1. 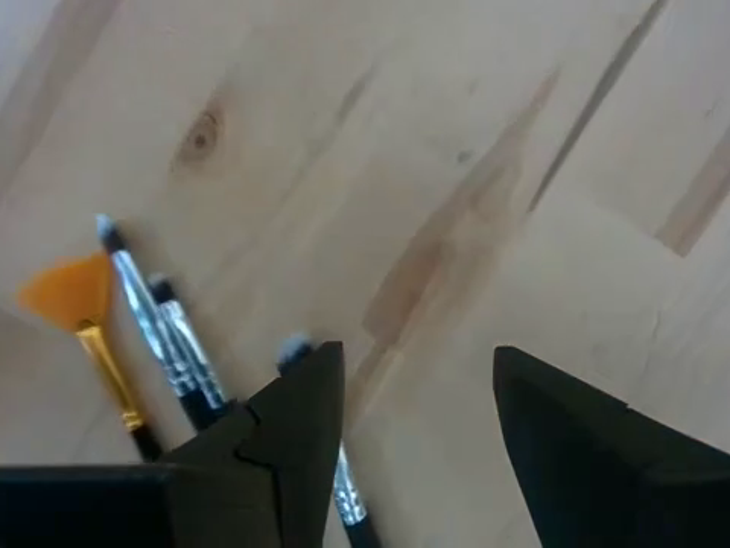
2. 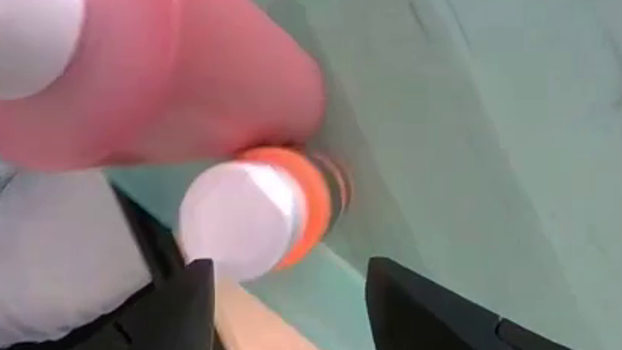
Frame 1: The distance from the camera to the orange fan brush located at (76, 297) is 13.3cm.
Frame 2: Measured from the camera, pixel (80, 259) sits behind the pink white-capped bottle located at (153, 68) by 30.2cm.
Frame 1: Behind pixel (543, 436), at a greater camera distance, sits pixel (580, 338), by 5.4cm.
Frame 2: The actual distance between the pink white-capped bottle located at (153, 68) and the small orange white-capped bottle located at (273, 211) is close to 4.4cm.
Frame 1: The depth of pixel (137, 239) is 13.2cm.
